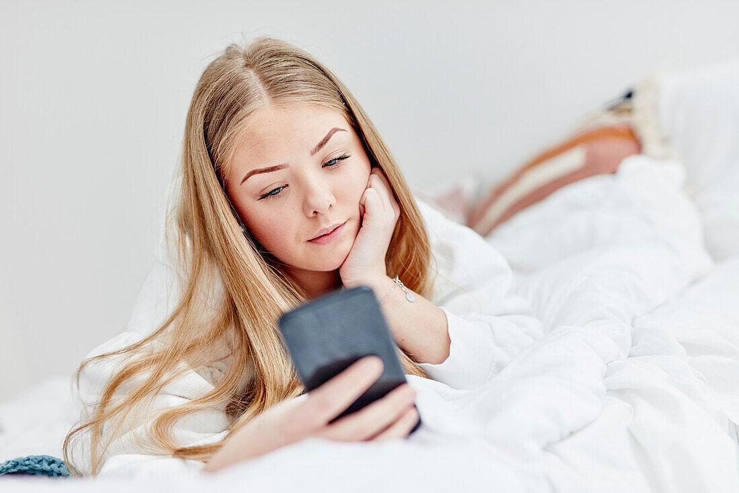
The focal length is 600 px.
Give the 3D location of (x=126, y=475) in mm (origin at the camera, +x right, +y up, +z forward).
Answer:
(-259, -245, 640)

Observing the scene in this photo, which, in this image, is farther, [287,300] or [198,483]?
[287,300]

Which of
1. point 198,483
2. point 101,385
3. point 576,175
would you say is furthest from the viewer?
point 576,175

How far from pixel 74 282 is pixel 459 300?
52.6 inches

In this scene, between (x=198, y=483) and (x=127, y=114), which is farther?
(x=127, y=114)

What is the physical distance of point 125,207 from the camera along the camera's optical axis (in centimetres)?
183

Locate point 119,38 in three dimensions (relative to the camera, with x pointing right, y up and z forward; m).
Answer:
(-0.73, 0.60, 1.74)

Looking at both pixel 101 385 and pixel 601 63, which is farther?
pixel 601 63

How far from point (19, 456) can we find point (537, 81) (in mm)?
1587

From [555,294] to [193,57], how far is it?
1301 mm

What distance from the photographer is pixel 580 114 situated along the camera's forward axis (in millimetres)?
1791

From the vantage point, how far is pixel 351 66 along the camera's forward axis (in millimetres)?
1793

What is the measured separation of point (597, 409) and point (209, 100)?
653 mm

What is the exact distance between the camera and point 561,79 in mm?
1777

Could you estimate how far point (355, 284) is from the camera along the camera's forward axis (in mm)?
890

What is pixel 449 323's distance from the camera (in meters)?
0.88

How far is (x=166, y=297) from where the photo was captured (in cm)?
97

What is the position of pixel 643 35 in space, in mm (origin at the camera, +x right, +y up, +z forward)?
(776, 594, 1693)

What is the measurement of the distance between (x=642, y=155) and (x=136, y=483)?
1327 mm

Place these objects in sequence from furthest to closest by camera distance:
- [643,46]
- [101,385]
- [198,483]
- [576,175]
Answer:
[643,46]
[576,175]
[101,385]
[198,483]

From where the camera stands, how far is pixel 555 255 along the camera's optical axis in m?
1.25

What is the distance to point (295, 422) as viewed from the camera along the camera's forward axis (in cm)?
55

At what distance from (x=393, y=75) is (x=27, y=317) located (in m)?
1.34
